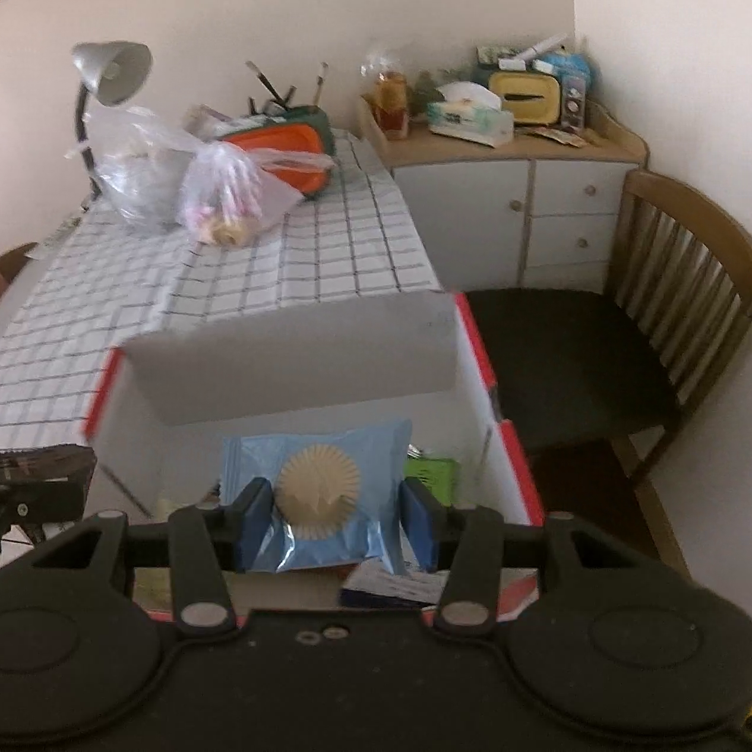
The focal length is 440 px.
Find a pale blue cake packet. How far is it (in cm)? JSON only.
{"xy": [334, 484], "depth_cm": 13.6}
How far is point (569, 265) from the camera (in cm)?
90.3
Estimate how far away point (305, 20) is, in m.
0.75
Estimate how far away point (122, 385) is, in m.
0.32
